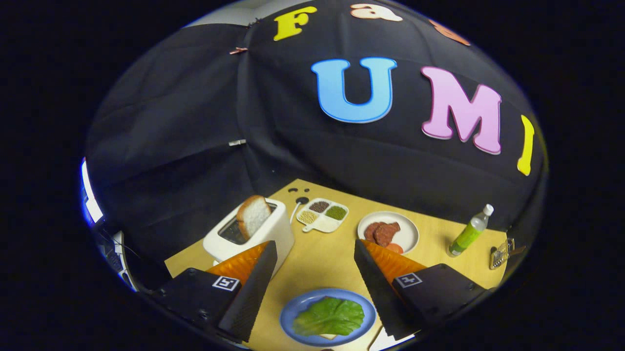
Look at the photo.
| true distance the small divided tray located at (x=326, y=225) to the wooden table located at (x=321, y=263) | 0.155 m |
| camera-to-small divided tray located at (x=326, y=225) distance | 0.498 m |
| the wooden table located at (x=321, y=263) distance from viewpoint | 0.372 m |
| the white plate located at (x=407, y=236) observed depth | 0.421 m |
| pixel (x=312, y=194)/the white toaster located at (x=278, y=234) closer to camera | the white toaster located at (x=278, y=234) |
